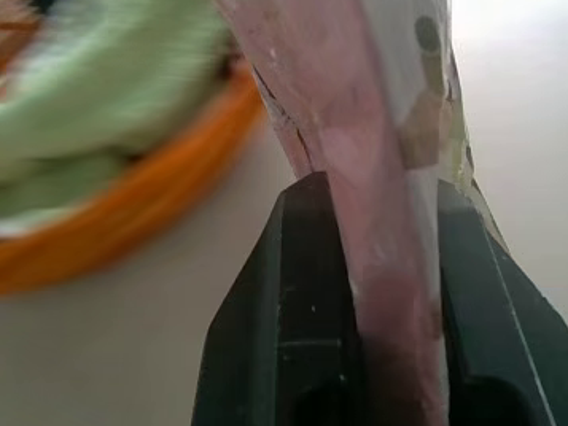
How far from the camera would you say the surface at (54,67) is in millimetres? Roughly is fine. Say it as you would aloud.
two hundred eighty-eight millimetres
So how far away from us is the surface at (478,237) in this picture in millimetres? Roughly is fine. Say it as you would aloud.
seventy-one millimetres
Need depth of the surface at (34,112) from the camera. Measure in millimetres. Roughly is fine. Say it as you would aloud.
two hundred eighty-five millimetres
